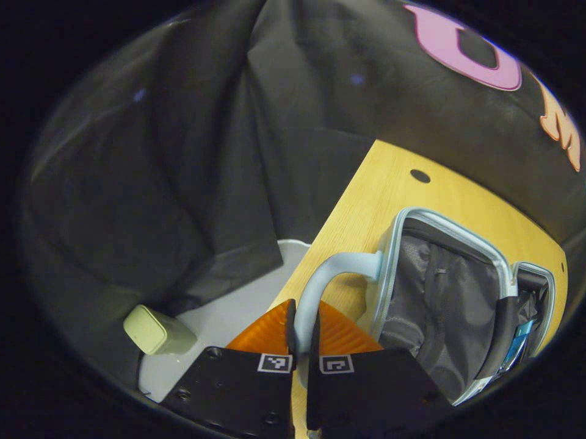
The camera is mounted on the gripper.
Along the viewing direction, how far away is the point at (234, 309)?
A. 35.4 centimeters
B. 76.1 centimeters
B
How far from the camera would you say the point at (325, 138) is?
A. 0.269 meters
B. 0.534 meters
B
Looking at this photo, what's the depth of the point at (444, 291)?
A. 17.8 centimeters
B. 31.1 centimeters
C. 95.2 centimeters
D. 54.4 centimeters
A
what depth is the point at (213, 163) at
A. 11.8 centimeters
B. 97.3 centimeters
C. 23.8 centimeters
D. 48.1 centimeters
D
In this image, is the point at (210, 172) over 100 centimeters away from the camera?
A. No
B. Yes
A
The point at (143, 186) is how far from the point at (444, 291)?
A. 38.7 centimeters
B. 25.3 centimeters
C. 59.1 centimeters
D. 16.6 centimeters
C
